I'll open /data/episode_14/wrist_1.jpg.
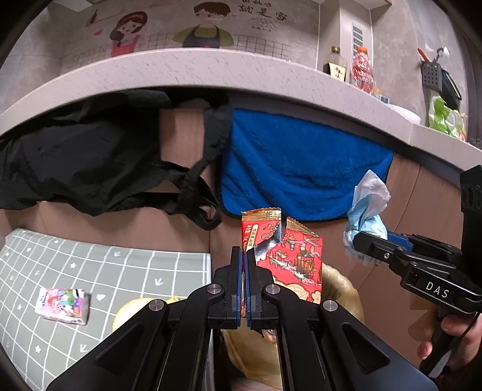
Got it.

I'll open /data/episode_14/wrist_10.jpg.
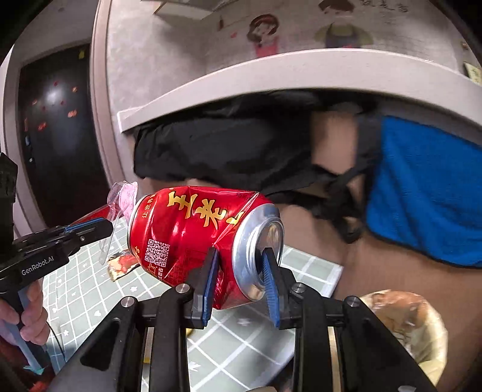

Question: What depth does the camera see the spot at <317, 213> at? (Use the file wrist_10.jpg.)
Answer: Roughly 25.7 cm from the viewpoint.

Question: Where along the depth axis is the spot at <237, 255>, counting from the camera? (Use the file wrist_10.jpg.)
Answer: Approximately 9.7 cm.

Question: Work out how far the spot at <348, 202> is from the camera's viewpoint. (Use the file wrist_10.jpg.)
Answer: 20.4 cm or so.

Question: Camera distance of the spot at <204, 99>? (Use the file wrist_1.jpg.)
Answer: Roughly 21.5 cm.

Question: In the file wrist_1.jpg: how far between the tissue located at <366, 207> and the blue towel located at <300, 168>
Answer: The distance is about 14.6 cm.

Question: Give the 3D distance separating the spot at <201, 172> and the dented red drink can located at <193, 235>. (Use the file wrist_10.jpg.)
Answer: Roughly 31.6 cm in a straight line.

